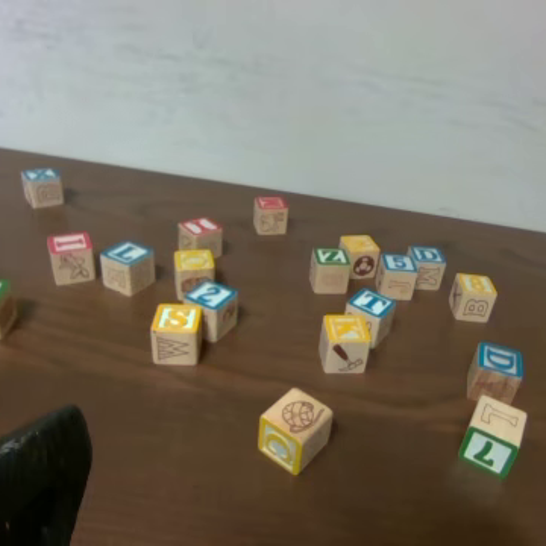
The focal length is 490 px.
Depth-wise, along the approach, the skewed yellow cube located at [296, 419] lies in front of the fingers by 141 mm.
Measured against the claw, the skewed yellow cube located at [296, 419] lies left.
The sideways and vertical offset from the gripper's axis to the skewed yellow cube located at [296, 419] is 21 mm to the left and 116 mm down.
